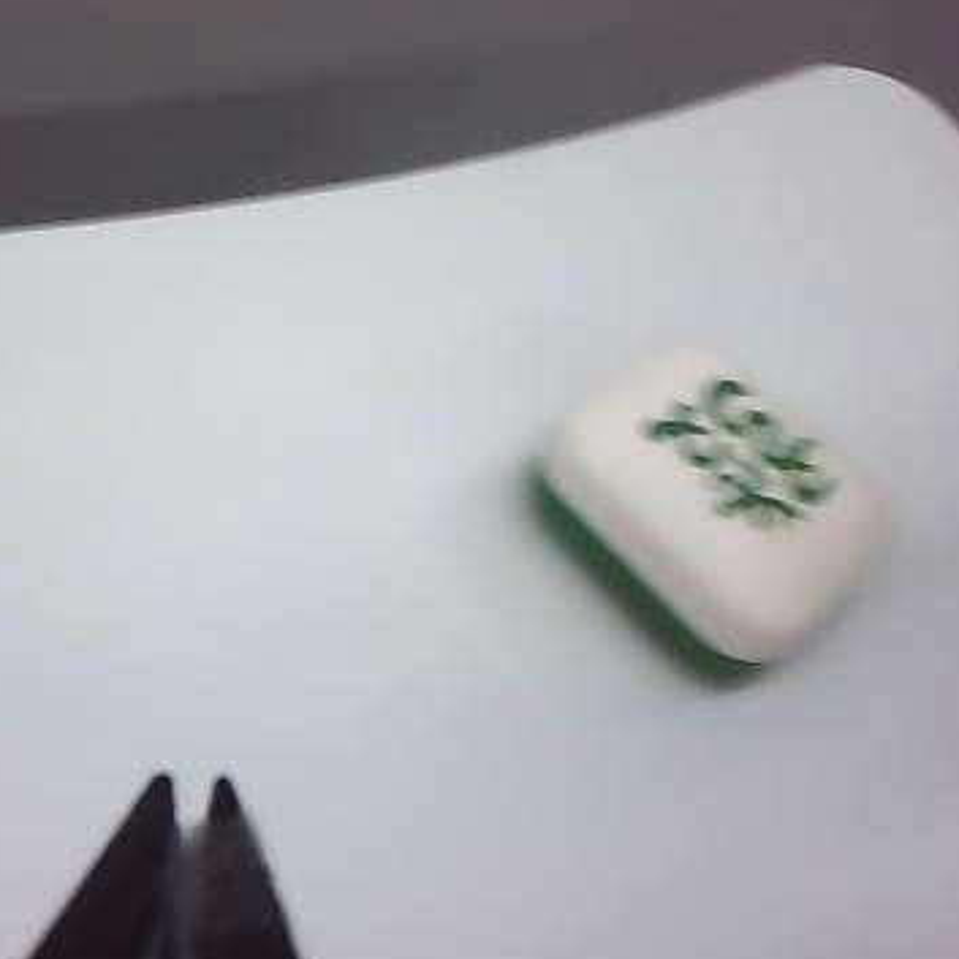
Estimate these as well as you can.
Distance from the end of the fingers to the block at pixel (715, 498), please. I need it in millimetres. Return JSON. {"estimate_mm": 335}
